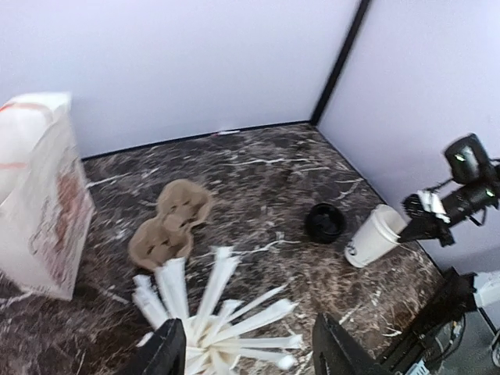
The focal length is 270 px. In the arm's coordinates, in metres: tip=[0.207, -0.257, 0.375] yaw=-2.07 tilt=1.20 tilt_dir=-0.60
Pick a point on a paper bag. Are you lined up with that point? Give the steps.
Paper bag: pixel (35, 196)
Going straight down, the gripper lands: below the image
Gap right in the image ≈ -0.229 m
Gap up in the image ≈ 0.150 m
Image right, in the arm's axes = (cos(yaw), sin(yaw)) = (cos(-2.07), sin(-2.07)) = (-0.479, -0.878)
Image up, in the arm's axes = (-sin(yaw), cos(yaw)) = (0.878, -0.479)
Move = gap right * image right + gap up * image up = -0.229 * (-0.479, -0.878) + 0.150 * (0.878, -0.479) = (0.241, 0.129) m
New position = tip + move = (0.207, -0.257) + (0.241, 0.129) = (0.448, -0.128) m
Distance to move = sqrt(0.241^2 + 0.129^2) = 0.273 m
Lined up (within 0.02 m)? 0.273 >= 0.02, so no
